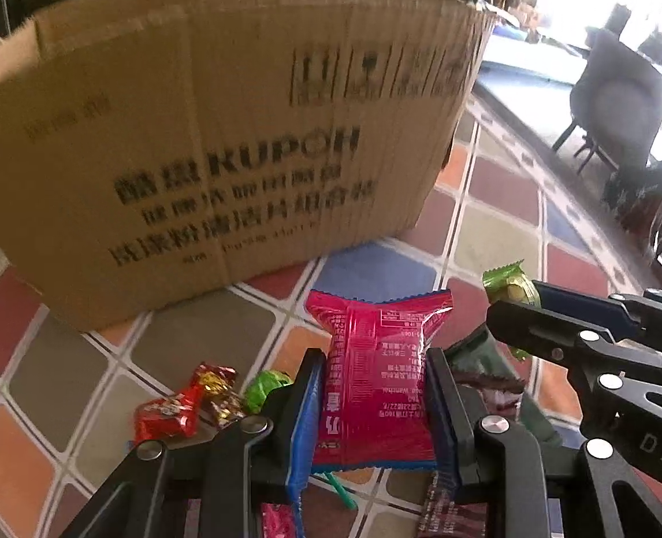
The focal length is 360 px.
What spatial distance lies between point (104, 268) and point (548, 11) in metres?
3.233

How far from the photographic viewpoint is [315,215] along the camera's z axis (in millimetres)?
178

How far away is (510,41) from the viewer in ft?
5.875

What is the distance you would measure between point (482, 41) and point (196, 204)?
141 millimetres

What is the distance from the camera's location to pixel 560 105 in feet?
6.930

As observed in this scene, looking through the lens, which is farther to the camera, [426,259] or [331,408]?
[426,259]

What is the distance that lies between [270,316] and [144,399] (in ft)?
0.281

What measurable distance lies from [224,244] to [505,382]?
0.157m

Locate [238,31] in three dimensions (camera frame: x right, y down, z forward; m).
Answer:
(-0.030, -0.071, 0.088)

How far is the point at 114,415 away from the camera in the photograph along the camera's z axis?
153 mm

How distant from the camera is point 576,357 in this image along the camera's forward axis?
95mm

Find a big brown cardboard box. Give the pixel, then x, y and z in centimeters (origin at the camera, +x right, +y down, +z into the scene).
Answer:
(216,136), at (-4.2, -4.7, 11.7)

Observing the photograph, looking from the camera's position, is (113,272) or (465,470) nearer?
(465,470)

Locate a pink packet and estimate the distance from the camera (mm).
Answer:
(378,378), 108 mm

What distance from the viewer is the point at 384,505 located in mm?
143

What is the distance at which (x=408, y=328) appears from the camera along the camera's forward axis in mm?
119

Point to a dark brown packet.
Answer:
[450,517]

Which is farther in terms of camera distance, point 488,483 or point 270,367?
point 270,367

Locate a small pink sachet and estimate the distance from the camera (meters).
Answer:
[279, 534], 0.121 meters

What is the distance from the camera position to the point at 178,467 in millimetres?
70

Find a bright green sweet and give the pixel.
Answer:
(265,387)

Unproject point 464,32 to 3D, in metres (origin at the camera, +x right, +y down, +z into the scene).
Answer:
(0.051, -0.097, 0.114)
